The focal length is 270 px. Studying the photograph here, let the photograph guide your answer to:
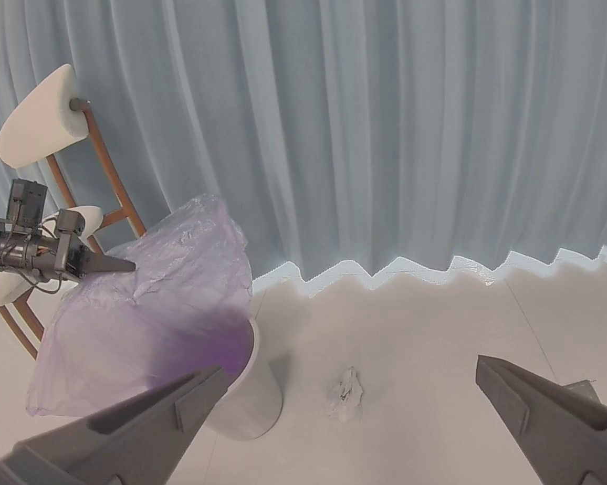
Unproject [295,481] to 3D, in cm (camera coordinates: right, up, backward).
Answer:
(-3.3, -44.8, -41.7)

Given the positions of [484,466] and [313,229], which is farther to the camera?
[313,229]

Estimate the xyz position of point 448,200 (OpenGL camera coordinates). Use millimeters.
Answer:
(402, 119, -685)

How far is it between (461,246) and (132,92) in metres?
1.06

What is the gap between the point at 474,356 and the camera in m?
0.55

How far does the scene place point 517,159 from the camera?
0.56 metres

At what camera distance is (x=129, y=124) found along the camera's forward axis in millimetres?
656

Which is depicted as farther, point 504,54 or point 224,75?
point 224,75

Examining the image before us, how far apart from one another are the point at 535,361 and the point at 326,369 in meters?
0.52

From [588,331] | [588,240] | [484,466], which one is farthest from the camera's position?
[588,240]

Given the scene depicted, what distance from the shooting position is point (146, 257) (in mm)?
369

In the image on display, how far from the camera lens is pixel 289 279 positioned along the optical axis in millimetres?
918

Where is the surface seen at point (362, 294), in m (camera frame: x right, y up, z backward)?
(0.175, -0.158, -0.797)

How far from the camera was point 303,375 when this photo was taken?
24.90 inches

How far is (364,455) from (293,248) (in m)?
0.60

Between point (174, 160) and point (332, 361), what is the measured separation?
27.67 inches

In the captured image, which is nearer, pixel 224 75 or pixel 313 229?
pixel 224 75

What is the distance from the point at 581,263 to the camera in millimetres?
656

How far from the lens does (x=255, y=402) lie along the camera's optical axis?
47.3 cm

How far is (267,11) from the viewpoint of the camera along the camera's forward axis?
1.694 ft

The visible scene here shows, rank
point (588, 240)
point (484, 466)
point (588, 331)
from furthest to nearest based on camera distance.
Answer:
1. point (588, 240)
2. point (588, 331)
3. point (484, 466)

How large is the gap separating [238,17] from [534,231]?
106.3 cm

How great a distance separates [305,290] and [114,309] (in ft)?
1.96
